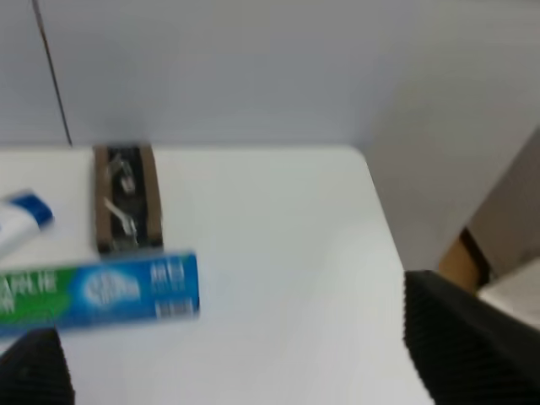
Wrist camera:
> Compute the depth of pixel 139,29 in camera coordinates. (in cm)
50.5 centimeters
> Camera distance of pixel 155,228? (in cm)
51.8 centimeters
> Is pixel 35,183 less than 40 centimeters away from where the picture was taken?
No
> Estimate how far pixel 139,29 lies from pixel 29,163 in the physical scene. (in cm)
20.0 centimeters
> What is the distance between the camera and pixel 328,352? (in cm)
46.6 centimeters
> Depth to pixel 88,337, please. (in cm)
43.8 centimeters
